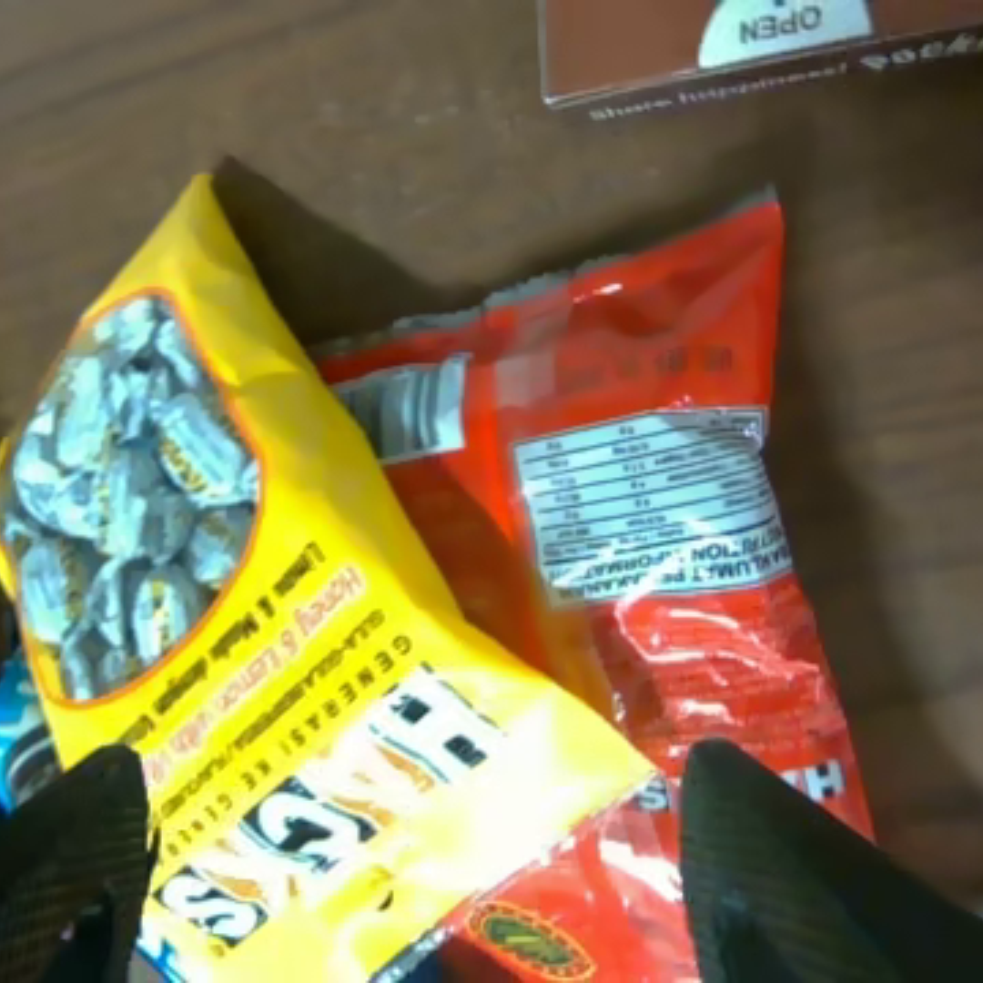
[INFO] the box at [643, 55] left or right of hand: right
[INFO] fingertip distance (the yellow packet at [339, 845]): 3.8 in
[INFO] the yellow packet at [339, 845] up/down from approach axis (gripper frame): down: 2.8 in
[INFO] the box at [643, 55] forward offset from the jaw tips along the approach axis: 3.7 in
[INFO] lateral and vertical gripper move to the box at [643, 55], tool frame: right: 1.6 in, then up: 3.0 in
